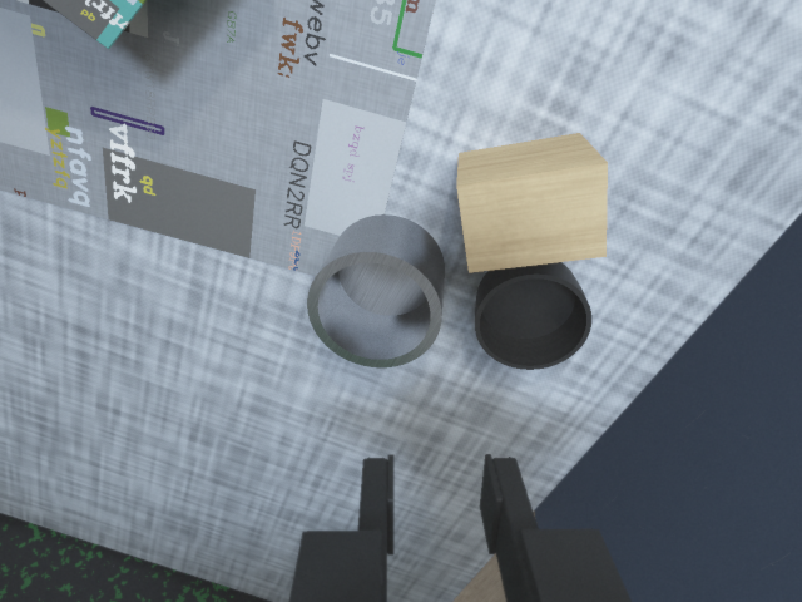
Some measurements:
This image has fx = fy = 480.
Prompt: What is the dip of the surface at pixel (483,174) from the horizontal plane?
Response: 90 deg

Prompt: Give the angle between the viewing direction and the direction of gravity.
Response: 31 deg

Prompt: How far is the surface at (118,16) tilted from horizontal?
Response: 27 deg

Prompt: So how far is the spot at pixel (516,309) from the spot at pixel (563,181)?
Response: 0.09 m

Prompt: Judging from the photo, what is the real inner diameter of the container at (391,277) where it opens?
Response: 0.05 m

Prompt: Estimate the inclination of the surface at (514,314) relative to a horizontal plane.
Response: 0 deg

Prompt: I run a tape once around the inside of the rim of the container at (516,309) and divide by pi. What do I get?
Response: 0.05 m

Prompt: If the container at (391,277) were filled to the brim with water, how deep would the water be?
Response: 0.04 m

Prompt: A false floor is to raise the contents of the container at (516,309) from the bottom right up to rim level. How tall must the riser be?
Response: 0.02 m

